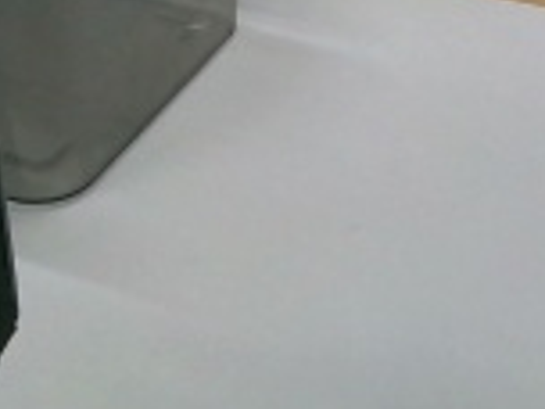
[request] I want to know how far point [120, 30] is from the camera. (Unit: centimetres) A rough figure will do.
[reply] Roughly 26 cm.
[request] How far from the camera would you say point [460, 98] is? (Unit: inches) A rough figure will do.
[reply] It's 13 in away.
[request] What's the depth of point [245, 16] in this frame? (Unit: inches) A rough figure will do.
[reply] About 15 in from the camera.
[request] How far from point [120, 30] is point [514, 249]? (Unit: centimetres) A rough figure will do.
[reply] Roughly 15 cm.
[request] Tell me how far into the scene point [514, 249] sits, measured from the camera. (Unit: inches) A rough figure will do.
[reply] 10 in, roughly.
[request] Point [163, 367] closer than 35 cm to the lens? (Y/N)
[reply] Y
